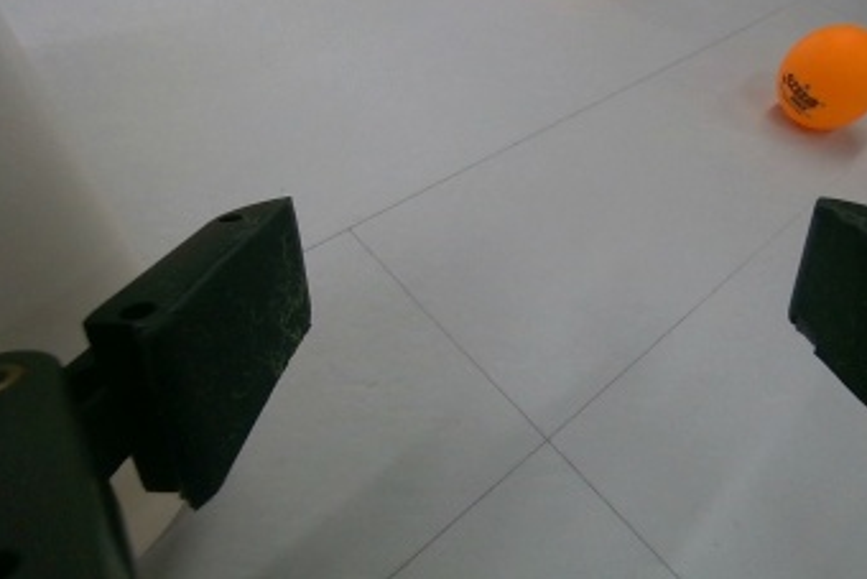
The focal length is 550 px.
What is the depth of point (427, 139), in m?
0.204
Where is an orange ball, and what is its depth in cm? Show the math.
Pixel: (835, 65)
Edge pixels: (833, 26), (833, 128)
Apparent size = 128 − 26 = 102 px
Actual size ≈ 3.8 cm
Distance = focal length × actual size ÷ apparent size = 550 × 3.8 ÷ 102 = 20.5 cm
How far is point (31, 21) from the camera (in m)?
0.235
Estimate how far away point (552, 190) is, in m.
0.193
